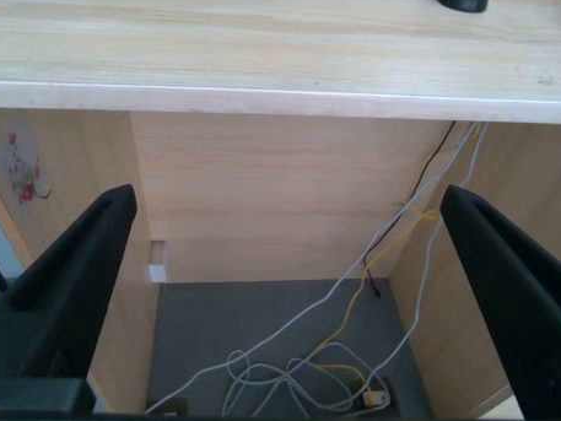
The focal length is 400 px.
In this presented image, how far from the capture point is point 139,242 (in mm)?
911

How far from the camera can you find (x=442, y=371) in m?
1.033

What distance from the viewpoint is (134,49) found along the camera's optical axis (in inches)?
12.19

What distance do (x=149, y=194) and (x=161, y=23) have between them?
650mm

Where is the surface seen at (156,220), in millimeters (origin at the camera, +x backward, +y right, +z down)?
(-1012, -319, 26)

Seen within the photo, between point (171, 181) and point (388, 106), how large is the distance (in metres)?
0.699

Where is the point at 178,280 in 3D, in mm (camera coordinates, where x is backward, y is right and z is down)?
(-1211, -314, 214)

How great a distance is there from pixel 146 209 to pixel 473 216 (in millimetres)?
940

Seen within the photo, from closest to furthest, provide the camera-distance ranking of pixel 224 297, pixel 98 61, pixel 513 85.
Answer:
pixel 98 61
pixel 513 85
pixel 224 297

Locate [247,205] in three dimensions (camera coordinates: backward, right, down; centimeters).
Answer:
(-101.1, -8.7, -1.1)

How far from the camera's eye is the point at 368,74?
0.316m

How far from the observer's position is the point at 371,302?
1.240 m

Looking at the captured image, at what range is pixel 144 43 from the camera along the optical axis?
0.318m

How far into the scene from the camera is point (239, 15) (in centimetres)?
36.8

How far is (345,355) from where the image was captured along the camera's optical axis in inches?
44.53

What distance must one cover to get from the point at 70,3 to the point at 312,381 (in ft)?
3.297

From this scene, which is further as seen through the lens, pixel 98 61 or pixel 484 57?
pixel 484 57

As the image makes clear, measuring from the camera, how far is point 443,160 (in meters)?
0.968

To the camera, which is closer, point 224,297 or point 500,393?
point 500,393

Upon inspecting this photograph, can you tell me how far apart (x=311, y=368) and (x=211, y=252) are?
0.418 meters

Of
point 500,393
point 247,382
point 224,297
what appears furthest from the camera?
point 224,297

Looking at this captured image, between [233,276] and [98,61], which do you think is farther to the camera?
[233,276]

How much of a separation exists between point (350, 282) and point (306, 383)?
340 millimetres
